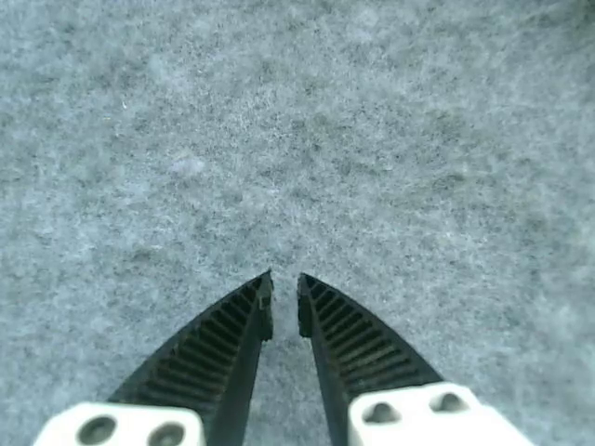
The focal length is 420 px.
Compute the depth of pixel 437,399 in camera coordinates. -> Around 7.5 cm
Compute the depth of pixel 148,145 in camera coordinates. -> Around 14.0 cm
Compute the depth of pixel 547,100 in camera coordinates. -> Around 13.1 cm
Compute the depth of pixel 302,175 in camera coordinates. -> Around 13.5 cm
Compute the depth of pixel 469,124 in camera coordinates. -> Around 13.2 cm
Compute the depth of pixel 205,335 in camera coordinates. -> Around 9.8 cm
